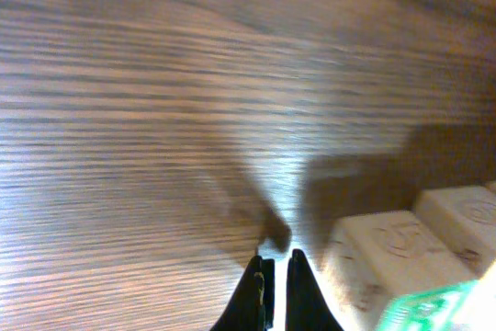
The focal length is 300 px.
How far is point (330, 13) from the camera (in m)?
0.064
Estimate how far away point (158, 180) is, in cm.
7.3
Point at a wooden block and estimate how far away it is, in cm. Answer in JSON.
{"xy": [388, 261], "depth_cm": 8.2}
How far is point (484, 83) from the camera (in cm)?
8.7
